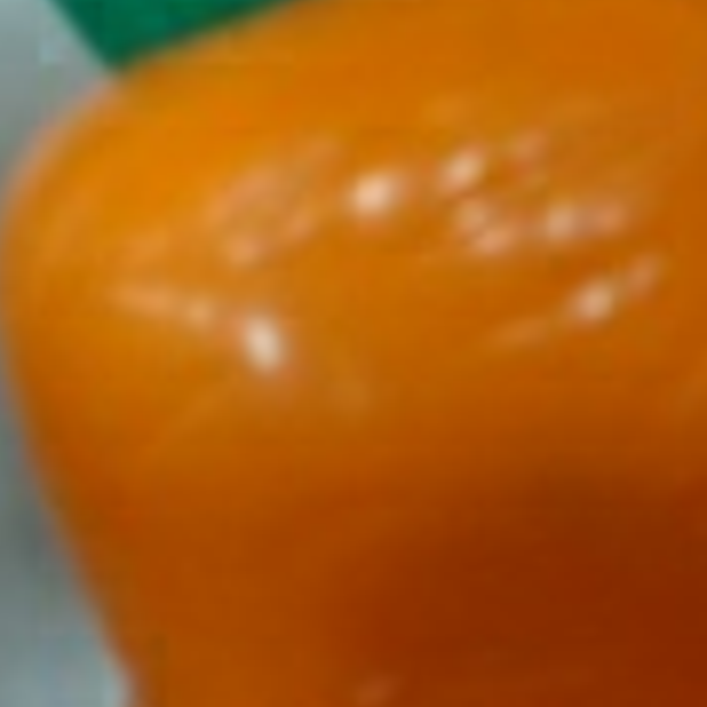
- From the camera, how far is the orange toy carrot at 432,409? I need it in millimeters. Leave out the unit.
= 37
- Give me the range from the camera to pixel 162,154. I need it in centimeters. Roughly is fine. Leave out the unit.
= 4
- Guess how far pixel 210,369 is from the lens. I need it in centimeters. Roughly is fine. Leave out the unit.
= 4
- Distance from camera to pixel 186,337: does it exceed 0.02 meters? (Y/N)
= Y
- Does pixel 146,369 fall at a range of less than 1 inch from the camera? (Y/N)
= N
